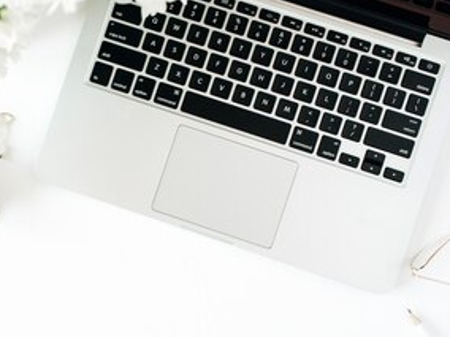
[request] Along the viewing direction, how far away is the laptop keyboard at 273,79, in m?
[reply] 1.017 m
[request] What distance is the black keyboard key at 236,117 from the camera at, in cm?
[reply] 102.0 cm
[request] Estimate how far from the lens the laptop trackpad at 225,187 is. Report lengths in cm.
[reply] 102.7 cm
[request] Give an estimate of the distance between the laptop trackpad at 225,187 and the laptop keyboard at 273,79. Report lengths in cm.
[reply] 9.7 cm
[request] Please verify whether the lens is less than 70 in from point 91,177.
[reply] yes
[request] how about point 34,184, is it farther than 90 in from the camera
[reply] no
